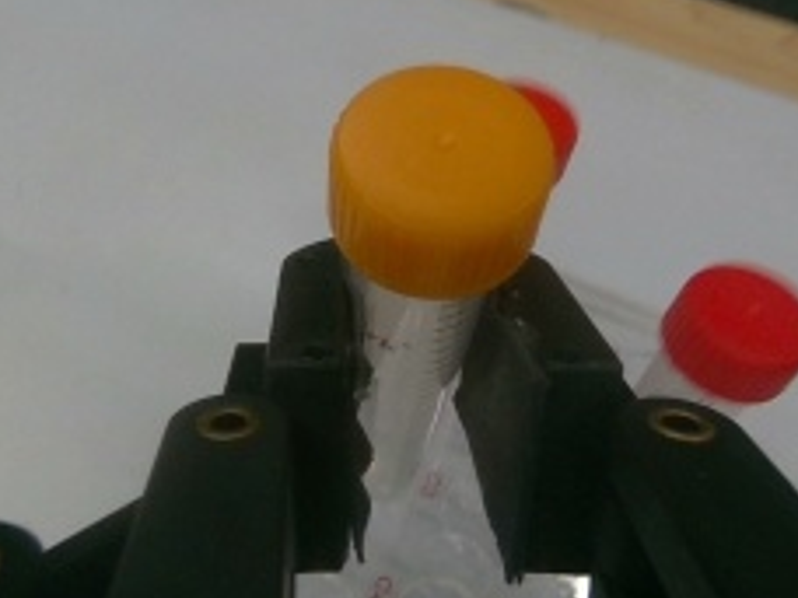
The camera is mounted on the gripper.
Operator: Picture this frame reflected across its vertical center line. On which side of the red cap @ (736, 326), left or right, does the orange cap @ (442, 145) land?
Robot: right
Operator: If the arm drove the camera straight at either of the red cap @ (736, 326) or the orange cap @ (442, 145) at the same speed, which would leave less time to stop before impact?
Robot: the orange cap
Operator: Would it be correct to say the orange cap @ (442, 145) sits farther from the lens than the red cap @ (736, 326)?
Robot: no
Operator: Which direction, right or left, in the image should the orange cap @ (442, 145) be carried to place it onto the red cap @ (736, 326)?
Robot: right
